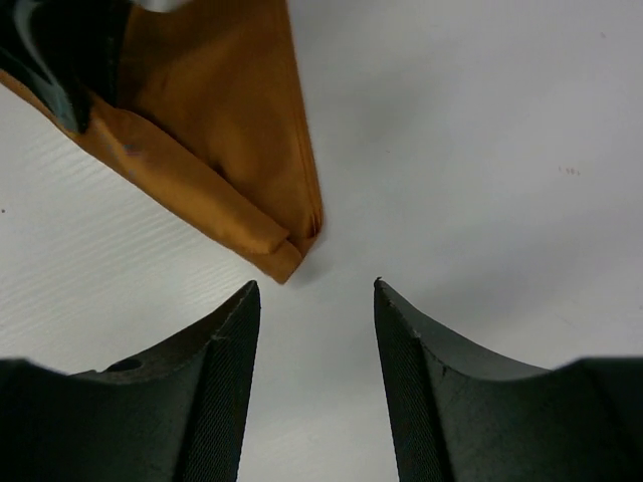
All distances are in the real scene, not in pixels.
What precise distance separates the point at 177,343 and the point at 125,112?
170 millimetres

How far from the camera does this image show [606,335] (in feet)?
0.836

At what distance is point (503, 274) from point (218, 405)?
0.212 meters

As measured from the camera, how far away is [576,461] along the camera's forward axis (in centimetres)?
3.9

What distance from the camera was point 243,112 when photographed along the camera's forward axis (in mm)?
233

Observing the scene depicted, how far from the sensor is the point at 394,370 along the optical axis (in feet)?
0.366

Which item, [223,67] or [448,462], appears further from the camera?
[223,67]

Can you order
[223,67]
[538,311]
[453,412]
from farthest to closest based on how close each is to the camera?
[538,311], [223,67], [453,412]

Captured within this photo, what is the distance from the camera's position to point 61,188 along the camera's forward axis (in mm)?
236

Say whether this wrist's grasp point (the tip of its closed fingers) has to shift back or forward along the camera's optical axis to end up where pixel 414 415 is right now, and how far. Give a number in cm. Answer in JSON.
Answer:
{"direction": "back", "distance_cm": 6.0}

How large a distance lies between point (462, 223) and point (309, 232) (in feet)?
0.314

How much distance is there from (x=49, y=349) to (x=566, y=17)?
0.379m

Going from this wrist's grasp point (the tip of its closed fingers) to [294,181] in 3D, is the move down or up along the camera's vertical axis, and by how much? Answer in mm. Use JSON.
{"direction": "up", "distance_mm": 57}

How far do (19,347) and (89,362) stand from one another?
0.044m

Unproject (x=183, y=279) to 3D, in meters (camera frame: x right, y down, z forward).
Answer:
(-0.085, 0.023, 0.244)

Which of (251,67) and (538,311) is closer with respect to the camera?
(251,67)

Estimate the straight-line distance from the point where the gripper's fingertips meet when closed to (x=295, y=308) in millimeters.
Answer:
102

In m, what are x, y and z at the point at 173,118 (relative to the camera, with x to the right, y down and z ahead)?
(-0.087, -0.073, 0.232)

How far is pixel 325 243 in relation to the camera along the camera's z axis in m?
0.244

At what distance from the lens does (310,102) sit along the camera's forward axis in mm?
235

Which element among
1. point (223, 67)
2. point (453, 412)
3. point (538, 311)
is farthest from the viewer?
point (538, 311)

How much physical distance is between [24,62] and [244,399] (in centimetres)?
17.5

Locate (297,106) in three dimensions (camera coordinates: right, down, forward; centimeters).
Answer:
(-1.3, -8.1, 23.5)

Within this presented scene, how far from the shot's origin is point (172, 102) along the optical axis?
231mm

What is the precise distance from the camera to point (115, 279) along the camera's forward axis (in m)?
0.242

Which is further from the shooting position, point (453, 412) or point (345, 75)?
point (345, 75)

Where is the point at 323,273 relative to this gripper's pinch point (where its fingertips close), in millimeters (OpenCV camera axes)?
(4, -1, 97)
